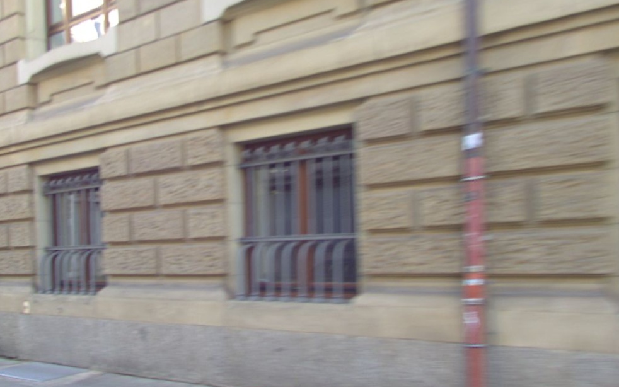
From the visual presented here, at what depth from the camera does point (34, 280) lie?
835cm

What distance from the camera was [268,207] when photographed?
7.20 m

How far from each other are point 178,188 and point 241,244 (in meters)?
0.97

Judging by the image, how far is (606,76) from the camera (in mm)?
4901

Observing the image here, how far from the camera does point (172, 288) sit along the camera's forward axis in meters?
6.88

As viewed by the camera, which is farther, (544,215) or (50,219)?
(50,219)

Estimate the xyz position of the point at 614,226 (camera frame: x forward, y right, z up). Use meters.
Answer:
(4.82, 2.10, -0.25)

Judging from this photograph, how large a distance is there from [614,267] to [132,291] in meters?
4.84

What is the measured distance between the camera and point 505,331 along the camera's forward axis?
5002mm

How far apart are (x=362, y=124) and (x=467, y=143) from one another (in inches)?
36.3

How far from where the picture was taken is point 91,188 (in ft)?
27.0

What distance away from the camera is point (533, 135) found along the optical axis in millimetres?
5114

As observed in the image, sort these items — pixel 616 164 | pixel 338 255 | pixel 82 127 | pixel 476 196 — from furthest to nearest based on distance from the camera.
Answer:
pixel 82 127
pixel 338 255
pixel 476 196
pixel 616 164

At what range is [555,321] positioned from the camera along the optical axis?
4.84 m

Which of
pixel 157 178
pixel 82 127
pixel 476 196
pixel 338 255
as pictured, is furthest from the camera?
pixel 82 127

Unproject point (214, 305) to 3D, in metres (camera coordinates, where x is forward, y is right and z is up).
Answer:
(6.46, -0.99, -1.13)

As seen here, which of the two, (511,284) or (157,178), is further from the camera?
(157,178)

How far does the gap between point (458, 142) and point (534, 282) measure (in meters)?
1.21

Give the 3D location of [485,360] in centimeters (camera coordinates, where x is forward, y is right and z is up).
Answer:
(495, 131, -124)

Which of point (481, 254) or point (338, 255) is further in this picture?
point (338, 255)

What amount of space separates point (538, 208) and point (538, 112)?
2.30 ft

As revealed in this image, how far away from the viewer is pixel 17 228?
8.47 metres

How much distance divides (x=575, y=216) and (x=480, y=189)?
2.21 ft
